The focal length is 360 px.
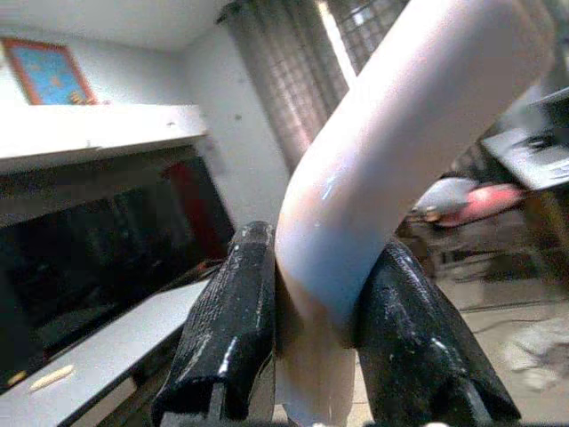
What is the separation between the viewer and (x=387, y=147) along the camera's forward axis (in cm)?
6.1

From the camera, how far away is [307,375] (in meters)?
0.081

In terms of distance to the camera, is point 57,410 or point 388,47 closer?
point 388,47

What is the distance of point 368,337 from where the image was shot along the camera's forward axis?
70 mm

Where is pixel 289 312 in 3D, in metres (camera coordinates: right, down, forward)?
(0.001, 0.021, 0.073)

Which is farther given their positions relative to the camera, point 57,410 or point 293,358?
point 57,410

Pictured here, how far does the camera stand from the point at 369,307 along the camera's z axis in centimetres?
7.0

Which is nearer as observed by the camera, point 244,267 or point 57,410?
point 244,267

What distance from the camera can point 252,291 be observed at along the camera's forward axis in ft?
0.203

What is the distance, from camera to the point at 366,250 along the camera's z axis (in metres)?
0.067

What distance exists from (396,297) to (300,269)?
18 millimetres

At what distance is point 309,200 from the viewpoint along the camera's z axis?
0.066 m

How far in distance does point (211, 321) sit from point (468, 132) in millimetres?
55

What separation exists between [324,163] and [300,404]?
58 millimetres

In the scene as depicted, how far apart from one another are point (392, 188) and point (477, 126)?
0.061 ft

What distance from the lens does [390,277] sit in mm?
68

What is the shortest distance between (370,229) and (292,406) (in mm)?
50

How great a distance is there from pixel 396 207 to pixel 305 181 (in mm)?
17

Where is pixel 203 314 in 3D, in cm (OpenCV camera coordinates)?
(-1.4, 1.8, 6.0)

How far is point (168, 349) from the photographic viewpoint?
0.953 metres

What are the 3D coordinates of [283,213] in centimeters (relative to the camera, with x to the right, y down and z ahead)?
(0.0, 0.1, 7.3)
